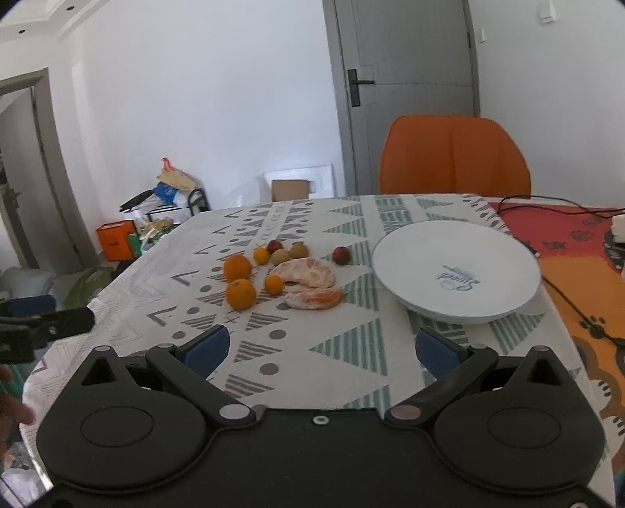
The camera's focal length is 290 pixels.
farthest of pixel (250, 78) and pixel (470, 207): Pixel (250, 78)
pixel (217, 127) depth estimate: 1.714 metres
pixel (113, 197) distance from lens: 2.071 metres
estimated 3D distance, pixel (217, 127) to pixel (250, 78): 0.401 metres
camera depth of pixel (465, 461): 0.038 metres
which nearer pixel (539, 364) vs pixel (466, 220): Pixel (539, 364)
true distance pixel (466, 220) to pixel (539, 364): 0.452 metres
